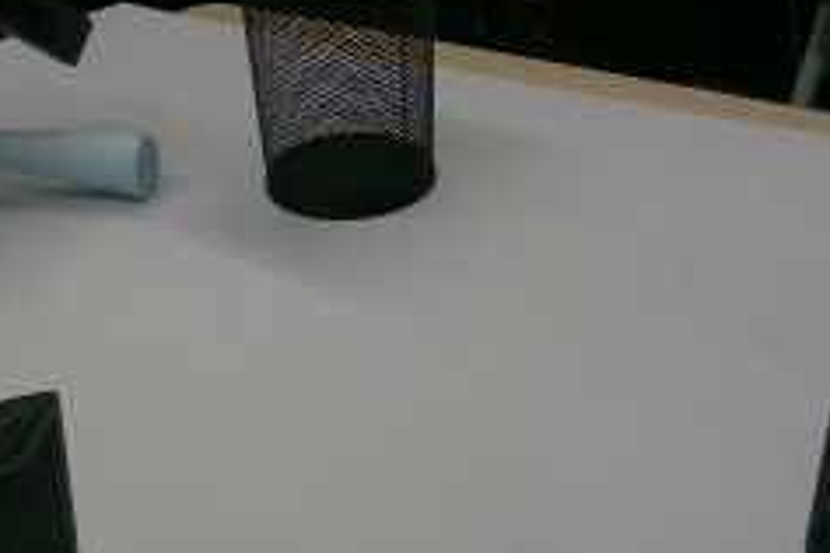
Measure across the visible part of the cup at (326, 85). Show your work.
Actual span ≈ 7.6 cm
Endpoints: (253, 85), (432, 85)
Span in the image = 432 - 253 = 179 px
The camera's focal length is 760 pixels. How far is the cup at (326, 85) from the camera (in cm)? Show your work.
Distance from the camera = focal length * actual span / span in the image = 760 * 7.6 / 179 = 32.3 cm
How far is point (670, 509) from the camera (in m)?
0.209
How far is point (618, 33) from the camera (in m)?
1.748
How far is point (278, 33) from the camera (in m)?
0.297
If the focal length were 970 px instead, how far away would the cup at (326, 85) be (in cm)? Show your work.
Distance from the camera = focal length * actual span / span in the image = 970 * 7.6 / 179 = 41.2 cm
